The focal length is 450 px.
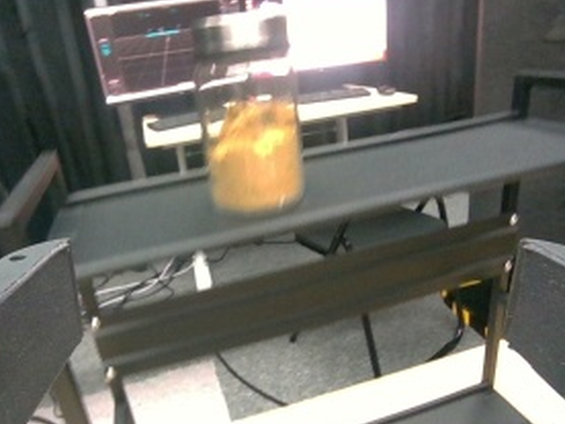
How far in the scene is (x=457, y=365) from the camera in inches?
21.49

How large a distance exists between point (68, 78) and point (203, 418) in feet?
4.84

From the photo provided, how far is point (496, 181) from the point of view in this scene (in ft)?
0.90

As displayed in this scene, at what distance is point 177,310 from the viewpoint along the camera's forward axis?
33.5 cm

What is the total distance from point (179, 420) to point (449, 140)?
50.71 inches

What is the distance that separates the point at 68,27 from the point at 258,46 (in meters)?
1.93

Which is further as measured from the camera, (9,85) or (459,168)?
(9,85)

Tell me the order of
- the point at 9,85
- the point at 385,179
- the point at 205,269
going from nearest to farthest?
1. the point at 385,179
2. the point at 9,85
3. the point at 205,269

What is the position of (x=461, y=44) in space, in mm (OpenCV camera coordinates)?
(960, -905, 2479)

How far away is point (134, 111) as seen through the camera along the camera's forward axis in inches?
77.80

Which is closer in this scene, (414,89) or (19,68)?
(19,68)

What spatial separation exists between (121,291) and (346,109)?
1.31 metres

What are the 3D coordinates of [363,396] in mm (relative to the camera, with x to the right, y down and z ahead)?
(91, 210, 509)

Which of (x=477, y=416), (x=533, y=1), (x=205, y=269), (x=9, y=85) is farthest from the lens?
(x=205, y=269)

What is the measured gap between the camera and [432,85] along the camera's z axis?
2.48 meters

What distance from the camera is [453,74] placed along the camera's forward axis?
2516 millimetres

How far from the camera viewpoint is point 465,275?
1.367 ft

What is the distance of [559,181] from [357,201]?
4.544ft

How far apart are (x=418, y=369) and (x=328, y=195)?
363 mm

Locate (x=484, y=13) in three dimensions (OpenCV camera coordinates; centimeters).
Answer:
(59.1, -58.6, 136.0)

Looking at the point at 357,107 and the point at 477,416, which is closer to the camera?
the point at 477,416

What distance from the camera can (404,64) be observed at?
2.38 metres

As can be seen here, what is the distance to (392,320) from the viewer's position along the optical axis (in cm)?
173.7
